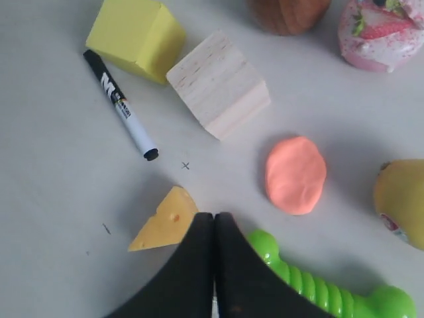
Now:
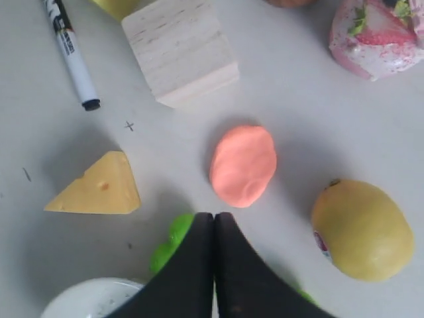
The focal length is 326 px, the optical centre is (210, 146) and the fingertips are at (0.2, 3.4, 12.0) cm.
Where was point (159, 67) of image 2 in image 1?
[202, 101]
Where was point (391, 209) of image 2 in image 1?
out of view
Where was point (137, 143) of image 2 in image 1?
[195, 179]
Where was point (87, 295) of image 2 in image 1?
out of view
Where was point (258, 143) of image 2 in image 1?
[303, 151]
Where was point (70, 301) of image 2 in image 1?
out of view
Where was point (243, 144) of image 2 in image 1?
[289, 155]
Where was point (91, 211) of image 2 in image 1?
[168, 243]
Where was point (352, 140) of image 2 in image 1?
[390, 128]
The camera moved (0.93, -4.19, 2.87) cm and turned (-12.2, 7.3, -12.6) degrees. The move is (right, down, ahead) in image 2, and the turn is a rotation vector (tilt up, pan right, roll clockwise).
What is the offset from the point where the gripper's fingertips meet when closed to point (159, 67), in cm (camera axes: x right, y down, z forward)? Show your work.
Same point in image 1: (202, 101)
Lens distortion: small
Without the rotation = (202, 101) rotated by (12.2, -7.3, 12.6) degrees = (177, 21)
Disparity in y = 21 − 67 = -46 px
Pixels from centre = 21 − 146 = -125 px
Depth = (focal length × move down − pixels from centre × move ahead) / disparity = (326 × (-4.19) − (-125) × 2.87) / (-46) = (-1365.94 − (-358.75)) / (-46) = -1007.19 / (-46) = 21.9 cm
Right of the camera = (x − centre x) × depth / focal length = (159 − 210) × 21.9 / 326 = -3.4 cm
Down from the camera = (y − centre y) × depth / focal length = (67 − 146) × 21.9 / 326 = -5.3 cm
Offset = (right, down, depth) − fingertips = (-3.4, -5.3, 21.9) − (0.2, 3.4, 12.0) = (-3.6, -8.7, 9.9) cm
Is that point where the fingertips would close? no
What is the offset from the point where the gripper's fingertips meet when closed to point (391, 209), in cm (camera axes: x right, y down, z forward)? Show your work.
Same point in image 1: out of view, so can't triangulate
Depth by eye ≈ 21.2 cm
Right of the camera ≈ 11.6 cm
Down from the camera ≈ 4.0 cm
Offset = (right, down, depth) − fingertips = (11.6, 4.0, 21.2) − (0.2, 3.4, 12.0) = (11.4, 0.6, 9.2) cm
Is that point where the fingertips would close? no
